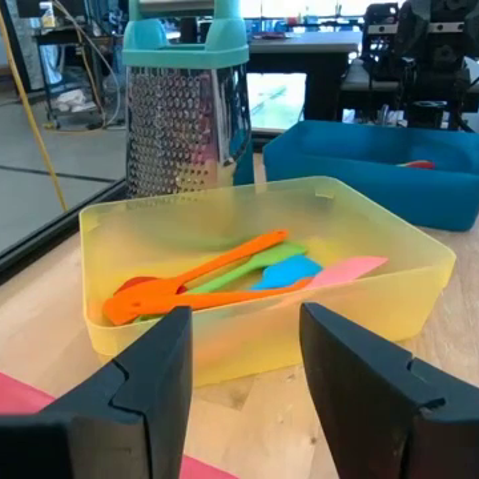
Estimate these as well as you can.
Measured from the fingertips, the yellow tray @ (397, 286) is 20.6 centimetres away.
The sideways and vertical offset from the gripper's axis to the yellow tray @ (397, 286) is 11.6 centimetres to the right and 6.6 centimetres down.
